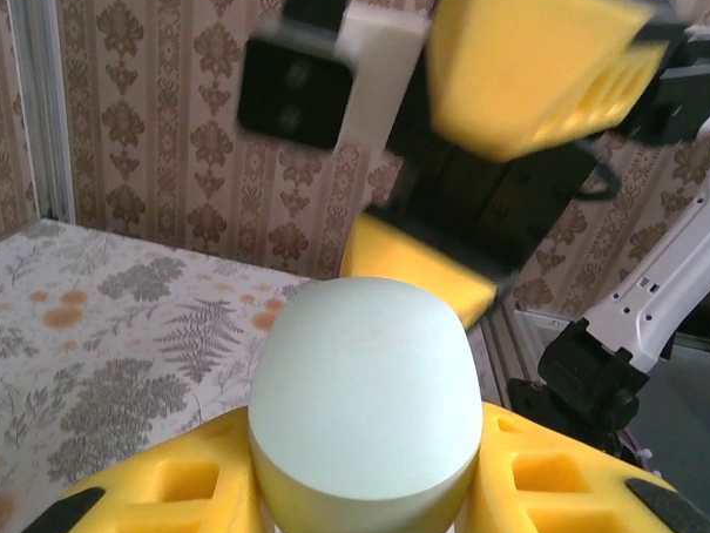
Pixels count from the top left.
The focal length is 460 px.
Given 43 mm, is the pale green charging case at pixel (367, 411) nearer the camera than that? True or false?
False
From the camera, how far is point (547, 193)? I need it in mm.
Its depth is about 156 mm.
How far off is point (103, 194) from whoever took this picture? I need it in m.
0.764 m or so.
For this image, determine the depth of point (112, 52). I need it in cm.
65.8 cm from the camera.
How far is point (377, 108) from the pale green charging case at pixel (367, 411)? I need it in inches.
About 5.1 in apart.
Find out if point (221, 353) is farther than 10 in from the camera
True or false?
True
